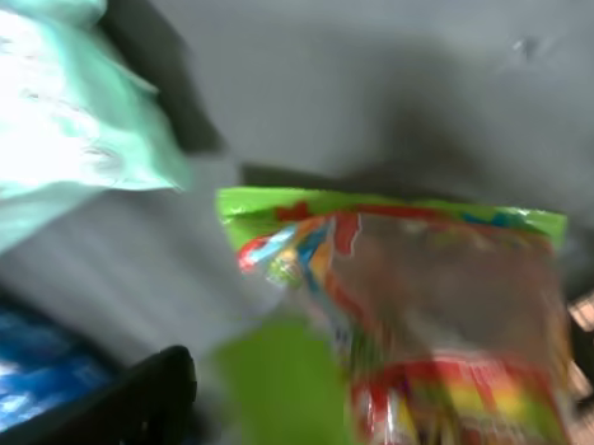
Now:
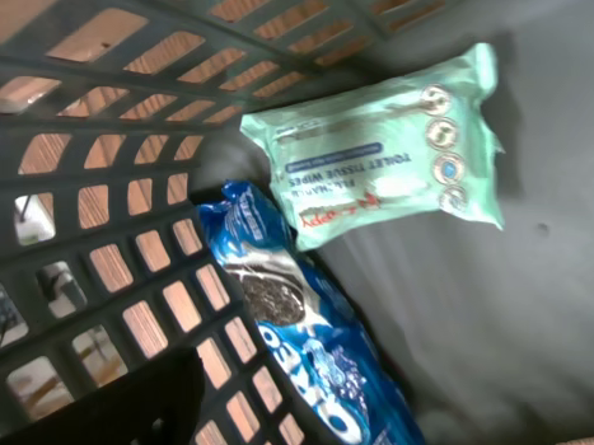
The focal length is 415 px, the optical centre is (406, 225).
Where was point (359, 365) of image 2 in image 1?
hidden
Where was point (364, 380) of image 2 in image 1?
hidden
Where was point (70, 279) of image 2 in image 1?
out of view
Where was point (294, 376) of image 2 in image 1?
out of view
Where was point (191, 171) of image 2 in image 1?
out of view
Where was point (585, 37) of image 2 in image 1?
out of view
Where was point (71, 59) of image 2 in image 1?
out of view
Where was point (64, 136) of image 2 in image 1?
out of view
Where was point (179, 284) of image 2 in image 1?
out of view
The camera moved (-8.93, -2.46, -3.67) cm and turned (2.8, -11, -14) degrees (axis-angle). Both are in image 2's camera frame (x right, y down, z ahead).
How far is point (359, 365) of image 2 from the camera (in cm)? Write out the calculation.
Same point in image 1: hidden, so can't triangulate
Depth ≈ 22.8 cm
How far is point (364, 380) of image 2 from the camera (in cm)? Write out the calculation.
Same point in image 1: hidden, so can't triangulate
Depth ≈ 22.8 cm
